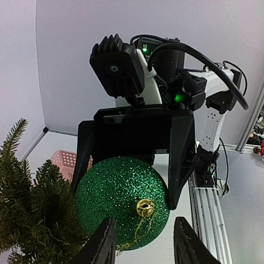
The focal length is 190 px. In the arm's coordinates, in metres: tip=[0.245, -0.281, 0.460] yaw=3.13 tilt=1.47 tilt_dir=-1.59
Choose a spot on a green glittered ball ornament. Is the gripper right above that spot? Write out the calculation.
Green glittered ball ornament: pixel (119, 198)
Going straight down, the gripper lands at: (142, 241)
Gap right in the image: about -0.016 m
Gap up in the image: about 0.018 m
Image right, in the arm's axes = (cos(yaw), sin(yaw)) = (cos(3.13), sin(3.13)) = (-1.000, 0.012)
Image up, in the arm's axes = (-sin(yaw), cos(yaw)) = (-0.012, -1.000)
Move = gap right * image right + gap up * image up = -0.016 * (-1.000, 0.012) + 0.018 * (-0.012, -1.000) = (0.016, -0.018) m
New position = tip + move = (0.245, -0.281) + (0.016, -0.018) = (0.261, -0.299) m
Length of the move = sqrt(0.016^2 + (-0.018)^2) = 0.024 m
Lined up (within 0.02 m)? 0.024 >= 0.02, so no
